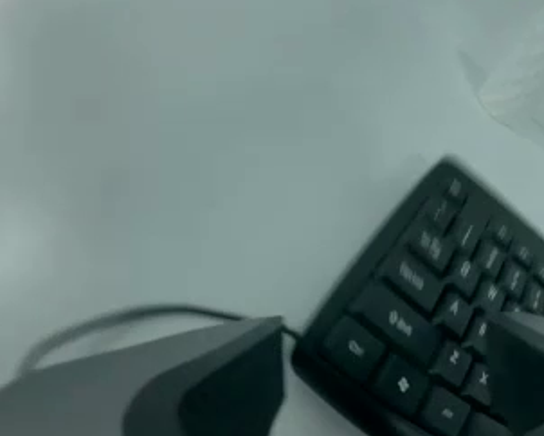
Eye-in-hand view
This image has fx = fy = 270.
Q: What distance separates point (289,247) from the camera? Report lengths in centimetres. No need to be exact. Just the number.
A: 15
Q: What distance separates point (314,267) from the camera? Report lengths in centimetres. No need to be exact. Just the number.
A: 15
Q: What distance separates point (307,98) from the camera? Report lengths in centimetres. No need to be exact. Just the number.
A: 20
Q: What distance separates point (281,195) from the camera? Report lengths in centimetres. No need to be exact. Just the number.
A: 17
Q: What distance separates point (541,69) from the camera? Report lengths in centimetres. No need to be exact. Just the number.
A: 15
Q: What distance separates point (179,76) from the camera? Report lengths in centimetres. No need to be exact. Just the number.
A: 20
